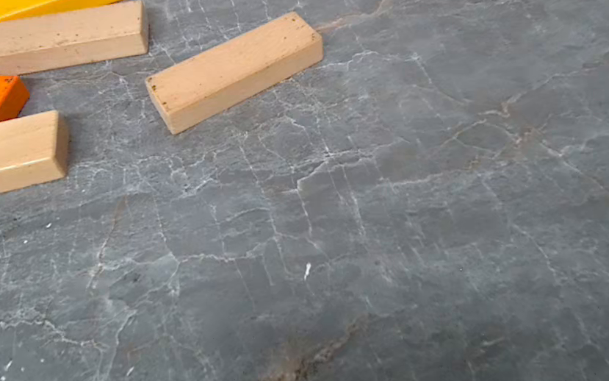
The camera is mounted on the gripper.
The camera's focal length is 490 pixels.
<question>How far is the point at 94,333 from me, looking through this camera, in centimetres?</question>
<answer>18.7</answer>
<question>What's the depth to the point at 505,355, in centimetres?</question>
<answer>17.7</answer>
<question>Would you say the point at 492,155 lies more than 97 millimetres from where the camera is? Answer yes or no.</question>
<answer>Yes.</answer>
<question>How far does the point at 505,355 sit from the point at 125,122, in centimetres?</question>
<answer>19.1</answer>
